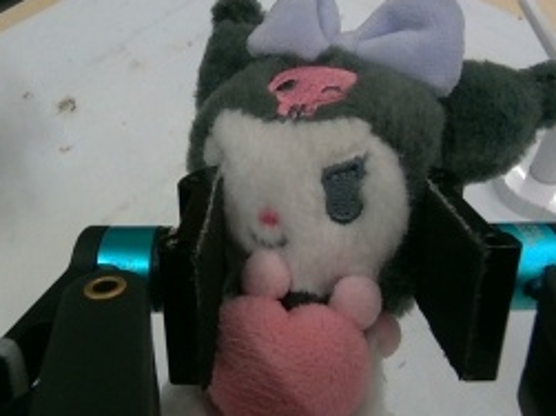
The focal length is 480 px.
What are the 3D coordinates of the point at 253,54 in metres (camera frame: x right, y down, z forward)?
(-0.006, -0.036, 0.109)

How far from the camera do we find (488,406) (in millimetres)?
248

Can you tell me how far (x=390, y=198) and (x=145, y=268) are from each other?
4.6 cm

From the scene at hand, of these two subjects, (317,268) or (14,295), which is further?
(14,295)

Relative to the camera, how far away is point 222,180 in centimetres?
9.4

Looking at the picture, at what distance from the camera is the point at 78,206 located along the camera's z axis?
1.180ft

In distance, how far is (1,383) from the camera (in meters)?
0.063

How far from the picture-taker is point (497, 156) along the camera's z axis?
0.104 m

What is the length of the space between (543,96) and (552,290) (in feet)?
0.179

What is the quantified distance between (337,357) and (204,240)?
3.0cm

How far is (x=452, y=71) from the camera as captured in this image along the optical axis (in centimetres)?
9.4

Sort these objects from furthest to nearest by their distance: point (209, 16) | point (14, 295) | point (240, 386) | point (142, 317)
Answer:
point (209, 16) > point (14, 295) > point (240, 386) > point (142, 317)

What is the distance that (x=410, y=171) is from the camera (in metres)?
0.090

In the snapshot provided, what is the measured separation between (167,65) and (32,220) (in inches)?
7.14

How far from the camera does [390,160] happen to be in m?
0.089

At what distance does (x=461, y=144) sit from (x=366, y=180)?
0.098ft

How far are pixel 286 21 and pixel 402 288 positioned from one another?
2.37 inches

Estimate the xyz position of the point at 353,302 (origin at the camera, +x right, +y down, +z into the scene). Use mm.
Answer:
(14, 17, 89)

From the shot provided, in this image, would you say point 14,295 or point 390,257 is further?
point 14,295

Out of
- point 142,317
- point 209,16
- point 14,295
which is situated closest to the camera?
point 142,317

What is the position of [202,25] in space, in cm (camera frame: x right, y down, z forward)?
(-7.4, -18.0, 46.2)

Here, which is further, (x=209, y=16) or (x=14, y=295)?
(x=209, y=16)

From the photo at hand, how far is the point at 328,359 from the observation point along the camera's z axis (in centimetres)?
8.2
